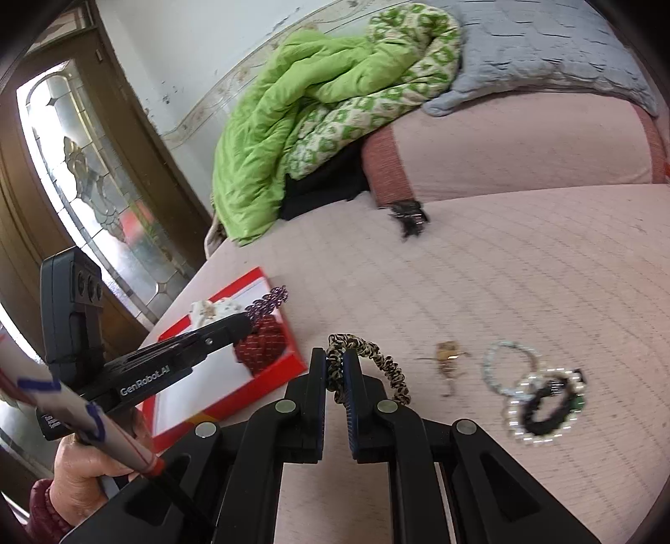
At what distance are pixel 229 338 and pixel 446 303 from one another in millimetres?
215

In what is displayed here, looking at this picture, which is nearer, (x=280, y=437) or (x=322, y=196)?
(x=280, y=437)

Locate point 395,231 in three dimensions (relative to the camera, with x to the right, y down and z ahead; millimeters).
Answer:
(109, -96, 416)

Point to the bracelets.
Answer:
[539,398]

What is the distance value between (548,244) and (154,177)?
1.30m

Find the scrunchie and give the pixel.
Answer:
(367,359)

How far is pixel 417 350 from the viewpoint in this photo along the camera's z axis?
230 mm

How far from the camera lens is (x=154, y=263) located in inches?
35.32

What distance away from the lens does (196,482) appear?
0.141 ft

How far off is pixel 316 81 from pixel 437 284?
1.734ft

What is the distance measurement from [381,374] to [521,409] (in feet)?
0.40

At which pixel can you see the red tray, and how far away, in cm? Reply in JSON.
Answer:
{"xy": [276, 372], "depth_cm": 25.0}

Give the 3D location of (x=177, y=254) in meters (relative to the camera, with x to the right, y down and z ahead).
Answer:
(-0.680, -0.152, 0.987)

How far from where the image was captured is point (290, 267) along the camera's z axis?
469 mm

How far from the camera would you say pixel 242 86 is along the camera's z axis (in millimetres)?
684

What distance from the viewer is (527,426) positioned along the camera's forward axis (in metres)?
0.12

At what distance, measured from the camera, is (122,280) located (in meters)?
0.77

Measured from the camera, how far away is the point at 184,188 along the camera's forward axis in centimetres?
99.1

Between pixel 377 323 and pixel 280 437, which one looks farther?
pixel 377 323

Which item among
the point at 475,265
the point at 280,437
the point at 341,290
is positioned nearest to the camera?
the point at 280,437
